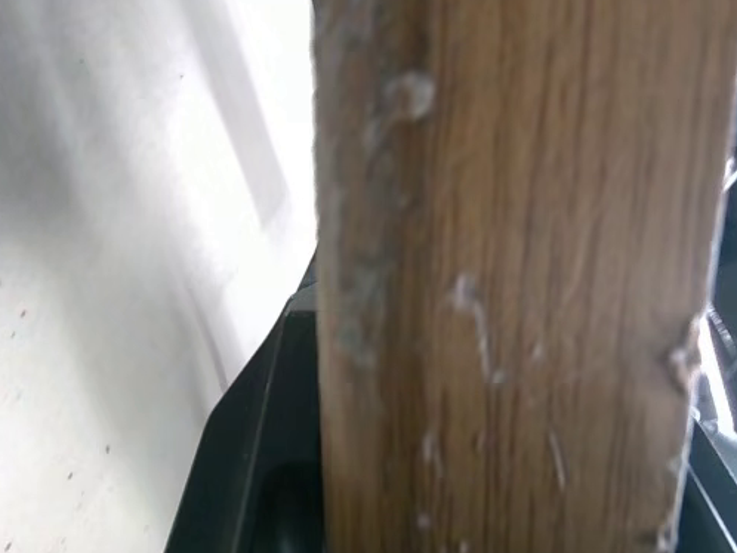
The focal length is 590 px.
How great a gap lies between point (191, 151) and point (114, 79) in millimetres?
60

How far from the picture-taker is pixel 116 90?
0.798 ft

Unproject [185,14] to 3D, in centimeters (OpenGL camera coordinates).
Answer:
(-9.9, 14.3, -31.5)

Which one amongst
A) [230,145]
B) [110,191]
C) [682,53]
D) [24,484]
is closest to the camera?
[682,53]

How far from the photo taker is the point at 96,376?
8.13 inches

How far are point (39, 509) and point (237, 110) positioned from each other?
0.258 metres

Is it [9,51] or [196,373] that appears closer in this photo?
[9,51]

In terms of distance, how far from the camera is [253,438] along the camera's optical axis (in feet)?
0.216

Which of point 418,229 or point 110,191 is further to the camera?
point 110,191

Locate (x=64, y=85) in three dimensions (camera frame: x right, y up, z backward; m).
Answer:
(-0.112, 0.071, -0.214)

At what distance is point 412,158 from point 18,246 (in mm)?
174

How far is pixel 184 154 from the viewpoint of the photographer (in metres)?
0.291

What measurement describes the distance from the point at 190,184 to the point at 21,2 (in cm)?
10.9

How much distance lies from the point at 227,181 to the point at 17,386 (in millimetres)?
184

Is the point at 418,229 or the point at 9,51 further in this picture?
the point at 9,51

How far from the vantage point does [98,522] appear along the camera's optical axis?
196 mm

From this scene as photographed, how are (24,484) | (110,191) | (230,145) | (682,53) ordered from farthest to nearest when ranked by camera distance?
(230,145) > (110,191) > (24,484) > (682,53)

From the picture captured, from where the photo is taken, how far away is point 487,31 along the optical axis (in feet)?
0.154

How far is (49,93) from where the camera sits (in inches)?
8.09

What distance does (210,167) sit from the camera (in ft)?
1.043

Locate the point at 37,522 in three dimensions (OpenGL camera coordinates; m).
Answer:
(-0.097, -0.073, -0.173)

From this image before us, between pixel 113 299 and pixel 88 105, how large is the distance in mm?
76

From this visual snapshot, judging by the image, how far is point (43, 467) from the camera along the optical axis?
0.585ft
